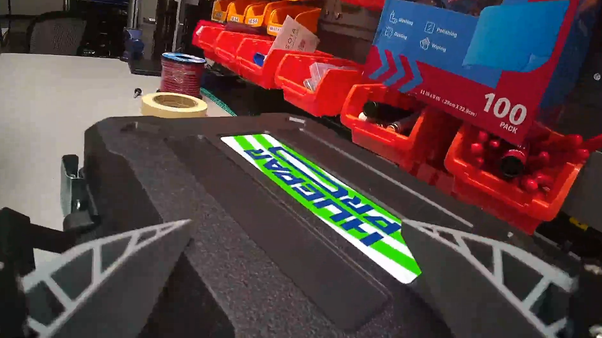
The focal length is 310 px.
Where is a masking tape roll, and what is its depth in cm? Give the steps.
Location: (161, 105)
Endpoints: (141, 105), (207, 105)
Size in pixels = 207 - 141 = 66 px
True size ≈ 11.3 cm
Depth = focal length · true size / size in pixels = 310 · 11.3 / 66 = 53.1 cm
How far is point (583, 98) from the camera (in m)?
0.324
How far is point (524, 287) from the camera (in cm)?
6.5
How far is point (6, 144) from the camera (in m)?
0.330
